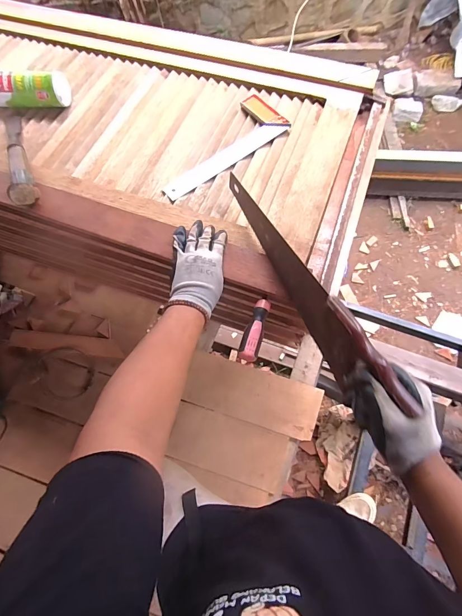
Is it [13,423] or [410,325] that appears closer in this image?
[13,423]

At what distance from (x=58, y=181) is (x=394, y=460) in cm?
70.7

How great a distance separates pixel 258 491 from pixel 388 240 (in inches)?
68.08

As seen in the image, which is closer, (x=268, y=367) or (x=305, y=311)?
(x=305, y=311)

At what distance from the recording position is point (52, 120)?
71.7 cm

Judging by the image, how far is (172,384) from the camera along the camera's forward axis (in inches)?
14.26

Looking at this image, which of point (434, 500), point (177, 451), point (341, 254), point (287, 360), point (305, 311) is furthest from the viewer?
point (287, 360)

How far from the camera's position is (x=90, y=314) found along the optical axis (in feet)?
4.243

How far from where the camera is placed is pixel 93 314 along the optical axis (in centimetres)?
129.2

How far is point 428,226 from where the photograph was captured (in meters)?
2.102

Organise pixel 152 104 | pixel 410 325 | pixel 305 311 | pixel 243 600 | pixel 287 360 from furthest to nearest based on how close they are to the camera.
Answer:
pixel 287 360 > pixel 410 325 > pixel 152 104 > pixel 305 311 > pixel 243 600

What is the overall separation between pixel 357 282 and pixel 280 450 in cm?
132.4

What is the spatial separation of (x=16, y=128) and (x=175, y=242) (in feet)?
1.643

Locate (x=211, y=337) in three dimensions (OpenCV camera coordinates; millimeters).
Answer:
(-76, 113, 1243)

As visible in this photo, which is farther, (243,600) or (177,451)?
(177,451)

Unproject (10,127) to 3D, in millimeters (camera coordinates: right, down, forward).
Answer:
(-479, -394, 703)

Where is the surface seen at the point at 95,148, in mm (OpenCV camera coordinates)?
(-286, -338, 684)

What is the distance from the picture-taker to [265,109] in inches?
26.81

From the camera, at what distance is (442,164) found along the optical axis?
2.017m

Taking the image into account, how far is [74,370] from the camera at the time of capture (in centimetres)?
120.3

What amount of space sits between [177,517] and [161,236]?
0.462m

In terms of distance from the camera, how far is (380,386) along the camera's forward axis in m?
0.353

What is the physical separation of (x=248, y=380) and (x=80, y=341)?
2.153ft
